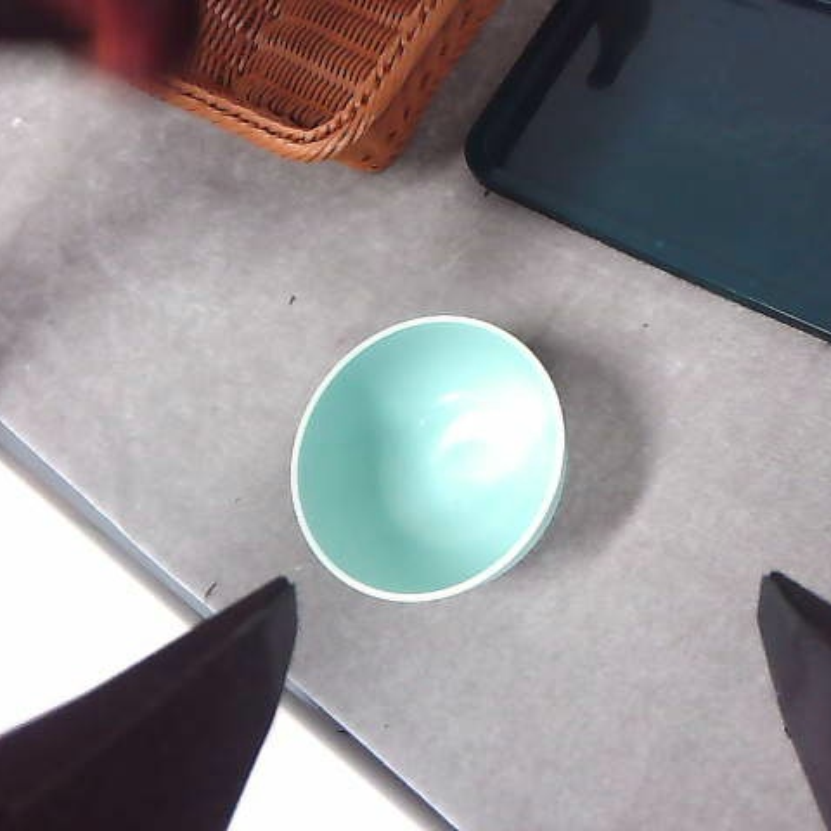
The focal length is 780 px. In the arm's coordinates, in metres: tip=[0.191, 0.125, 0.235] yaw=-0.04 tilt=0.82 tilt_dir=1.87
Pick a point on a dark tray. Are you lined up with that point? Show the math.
Dark tray: pixel (774, 167)
Where the gripper would land, going straight down: (704, 683)
Offset right in the image: about 0.052 m
Offset up in the image: about 0.226 m
Image right, in the arm's axes = (cos(yaw), sin(yaw)) = (cos(-0.04), sin(-0.04)) = (0.999, -0.040)
Image up, in the arm's axes = (-sin(yaw), cos(yaw)) = (0.040, 0.999)
Move = offset right * image right + offset up * image up = 0.052 * (0.999, -0.040) + 0.226 * (0.040, 0.999) = (0.061, 0.224) m
Goal = tip + move = (0.191, 0.125) + (0.061, 0.224) = (0.252, 0.349) m
Length of the move = sqrt(0.061^2 + 0.224^2) = 0.232 m
Lined up (within 0.02 m)? 0.232 >= 0.02, so no
